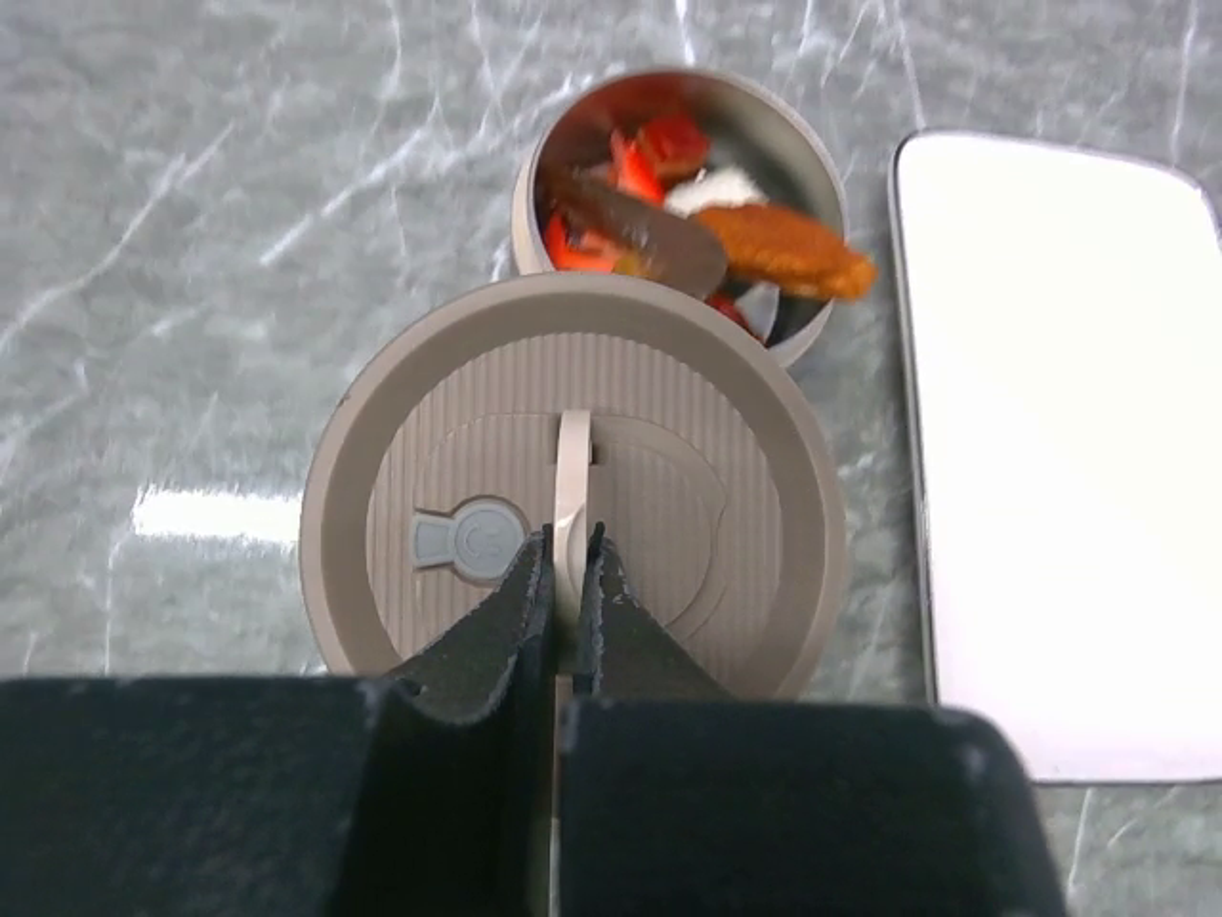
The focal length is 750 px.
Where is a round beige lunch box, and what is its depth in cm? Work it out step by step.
Pixel: (575, 402)
Opposite edges: (314, 464), (840, 495)
Apparent size = √((840 - 314)² + (495 - 464)²) = 527 px
Real size ≈ 11.0 cm
Depth = focal length · real size / apparent size = 750 · 11.0 / 527 = 15.7 cm
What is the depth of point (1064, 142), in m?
0.354
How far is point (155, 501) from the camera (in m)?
0.246
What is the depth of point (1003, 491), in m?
0.295
